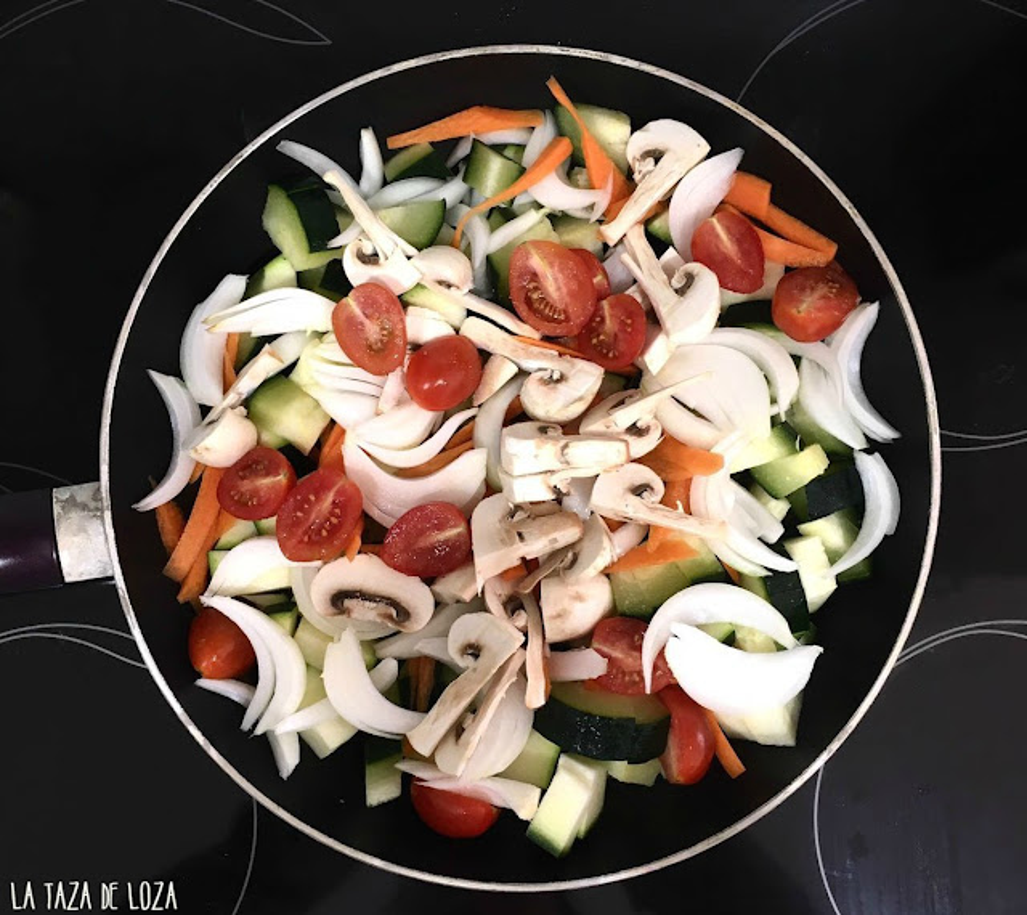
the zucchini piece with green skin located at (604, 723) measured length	0.043m
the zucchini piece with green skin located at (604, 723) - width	0.021m
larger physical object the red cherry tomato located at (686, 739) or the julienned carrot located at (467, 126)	the julienned carrot
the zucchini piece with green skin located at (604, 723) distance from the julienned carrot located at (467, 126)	0.200m
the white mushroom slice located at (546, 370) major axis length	0.049m
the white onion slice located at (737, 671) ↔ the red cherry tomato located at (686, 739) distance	0.027m
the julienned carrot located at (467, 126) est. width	0.009m
